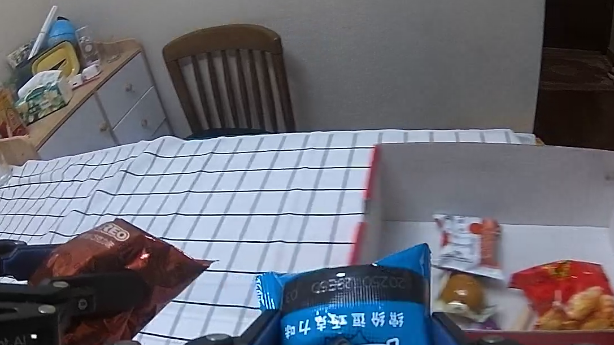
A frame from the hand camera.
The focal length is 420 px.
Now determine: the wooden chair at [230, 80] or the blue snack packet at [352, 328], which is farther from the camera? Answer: The wooden chair.
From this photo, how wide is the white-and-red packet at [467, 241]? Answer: ~61 mm.
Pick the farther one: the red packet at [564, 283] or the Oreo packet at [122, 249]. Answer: The red packet.
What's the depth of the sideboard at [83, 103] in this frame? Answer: ~924 mm.
